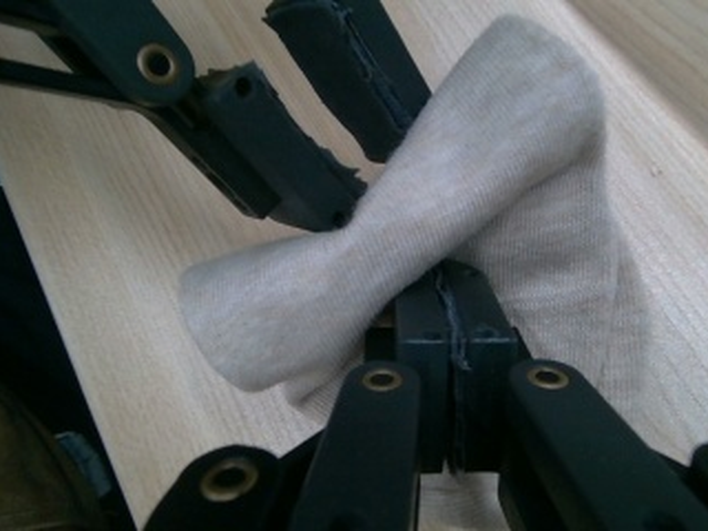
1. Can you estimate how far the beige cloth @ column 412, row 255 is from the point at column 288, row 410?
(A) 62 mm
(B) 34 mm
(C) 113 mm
A
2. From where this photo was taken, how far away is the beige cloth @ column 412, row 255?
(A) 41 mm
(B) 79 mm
B
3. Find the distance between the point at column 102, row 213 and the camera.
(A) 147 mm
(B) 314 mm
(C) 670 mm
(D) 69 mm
A
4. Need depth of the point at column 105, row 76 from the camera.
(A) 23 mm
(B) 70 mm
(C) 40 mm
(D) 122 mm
B
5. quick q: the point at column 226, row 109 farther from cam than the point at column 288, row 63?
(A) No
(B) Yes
A
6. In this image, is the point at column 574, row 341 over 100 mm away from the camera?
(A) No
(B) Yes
A
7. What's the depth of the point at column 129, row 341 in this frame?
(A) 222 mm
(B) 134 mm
B
